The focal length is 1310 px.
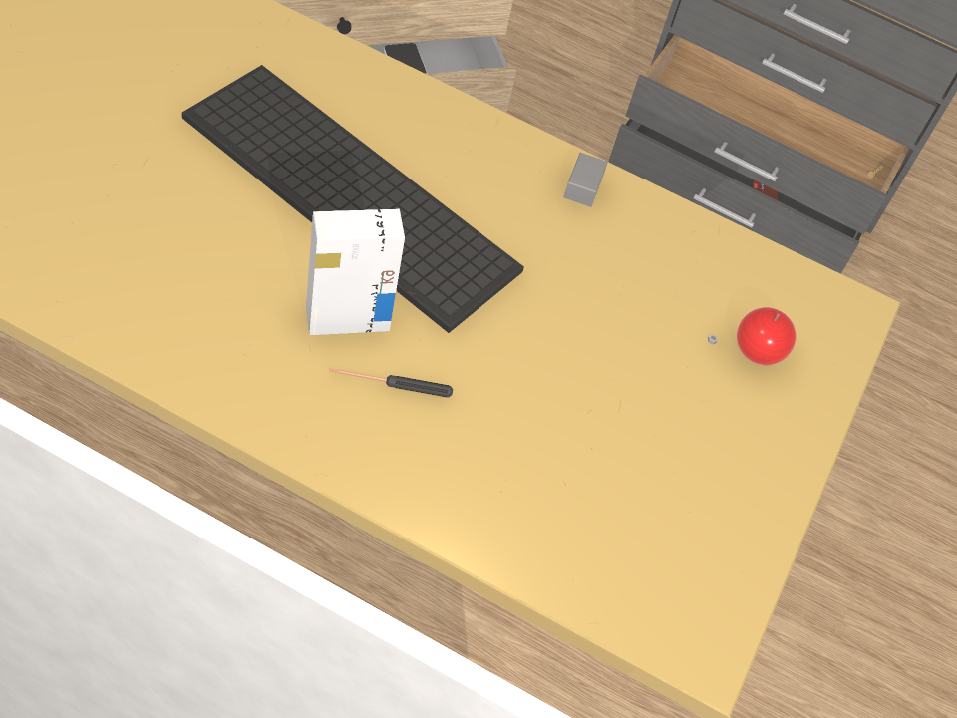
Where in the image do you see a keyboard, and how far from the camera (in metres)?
(353, 179), 1.537 metres

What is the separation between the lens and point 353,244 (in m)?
1.306

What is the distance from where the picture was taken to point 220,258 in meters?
1.462

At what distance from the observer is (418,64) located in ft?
8.901

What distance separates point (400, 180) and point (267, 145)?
0.534 ft

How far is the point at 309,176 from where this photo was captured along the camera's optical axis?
5.021 feet

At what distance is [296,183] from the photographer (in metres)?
1.520

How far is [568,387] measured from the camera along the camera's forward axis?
4.700 ft

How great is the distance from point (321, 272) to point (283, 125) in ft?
1.033

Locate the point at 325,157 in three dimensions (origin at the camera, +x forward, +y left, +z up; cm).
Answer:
(155.2, 18.2, 23.9)

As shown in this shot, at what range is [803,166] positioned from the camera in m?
2.622

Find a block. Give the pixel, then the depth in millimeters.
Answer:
(585,179), 1579 millimeters

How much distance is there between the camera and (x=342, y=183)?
60.28 inches

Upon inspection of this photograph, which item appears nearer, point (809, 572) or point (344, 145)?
point (344, 145)

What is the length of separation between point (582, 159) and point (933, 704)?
1.237 meters

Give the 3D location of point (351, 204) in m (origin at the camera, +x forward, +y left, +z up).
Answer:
(1.515, 0.147, 0.178)

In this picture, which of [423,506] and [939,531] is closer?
[423,506]

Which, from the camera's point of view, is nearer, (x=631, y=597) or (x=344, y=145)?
(x=631, y=597)

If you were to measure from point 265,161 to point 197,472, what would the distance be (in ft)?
2.932
